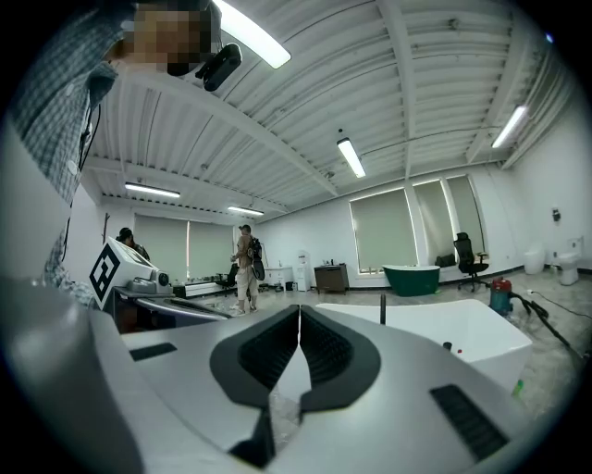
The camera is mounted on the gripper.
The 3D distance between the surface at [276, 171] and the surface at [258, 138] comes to 121 cm.
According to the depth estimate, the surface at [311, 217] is 476 cm from the camera.
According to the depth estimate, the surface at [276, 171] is 291 cm from the camera.
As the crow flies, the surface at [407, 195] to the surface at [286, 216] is 413 cm.
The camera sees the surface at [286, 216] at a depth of 536 cm.
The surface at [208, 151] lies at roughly 194 cm from the camera.
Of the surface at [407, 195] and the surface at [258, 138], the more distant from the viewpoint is the surface at [407, 195].
